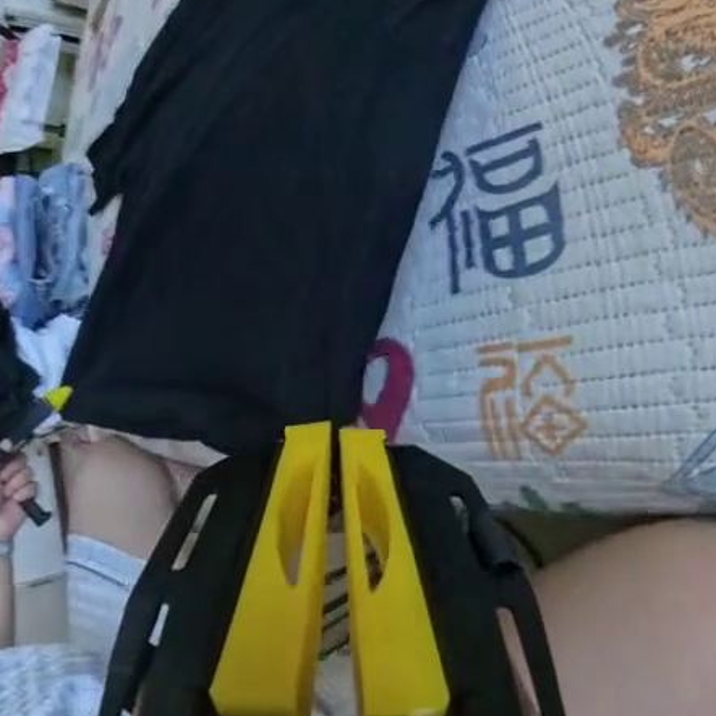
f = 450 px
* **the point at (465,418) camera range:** 24.9 centimetres
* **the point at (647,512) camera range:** 20.4 centimetres
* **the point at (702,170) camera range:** 16.9 centimetres
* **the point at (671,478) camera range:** 18.0 centimetres
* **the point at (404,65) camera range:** 27.3 centimetres
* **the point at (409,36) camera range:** 26.9 centimetres
